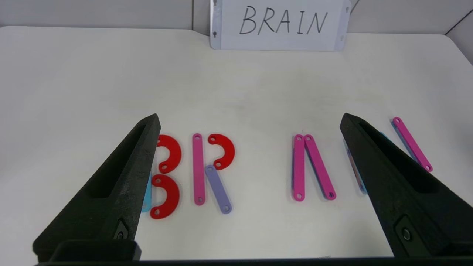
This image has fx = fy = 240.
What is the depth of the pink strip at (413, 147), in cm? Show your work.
True size ≈ 12.9 cm
Edge pixels: (394, 117), (429, 171)
Size in the image = √((429 − 394)² + (171 − 117)²) = 64 px
Distance from the camera = focal length × true size ÷ size in the image = 240 × 12.9 ÷ 64 = 48.4 cm
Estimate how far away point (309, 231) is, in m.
0.39
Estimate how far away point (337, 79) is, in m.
0.57
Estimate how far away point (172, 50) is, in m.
0.54
